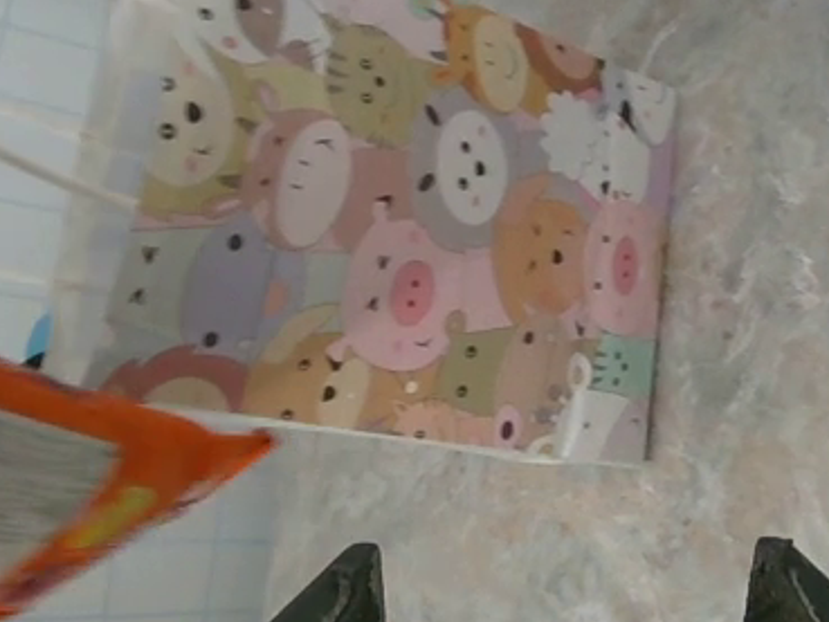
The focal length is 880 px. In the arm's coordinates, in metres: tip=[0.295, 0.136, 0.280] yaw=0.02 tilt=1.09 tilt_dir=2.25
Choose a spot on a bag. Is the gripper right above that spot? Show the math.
Bag: at (392, 218)
Where the gripper would land: right of the picture
Error right in the picture ≈ -0.219 m
Error up in the picture ≈ 0.134 m
Picture right, in the arm's axes = (cos(yaw), sin(yaw)) = (cos(0.02), sin(0.02)) = (1.000, 0.020)
Picture up, in the arm's axes = (-sin(yaw), cos(yaw)) = (-0.020, 1.000)
Move = error right · picture right + error up · picture up = -0.219 · (1.000, 0.020) + 0.134 · (-0.020, 1.000) = (-0.222, 0.130) m
Target = tip + move = (0.295, 0.136) + (-0.222, 0.130) = (0.073, 0.266) m
Length of the move = √((-0.222)² + 0.130²) = 0.257 m
Lined up (within 0.02 m)? 0.257 ≥ 0.02, so no
